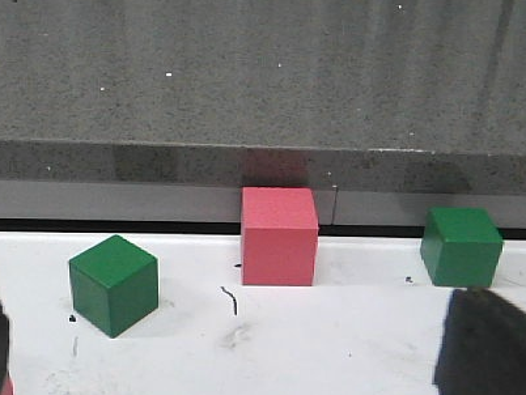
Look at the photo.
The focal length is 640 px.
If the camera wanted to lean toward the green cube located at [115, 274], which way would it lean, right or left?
Left
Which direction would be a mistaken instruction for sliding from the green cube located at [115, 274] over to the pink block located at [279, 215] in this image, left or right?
Left
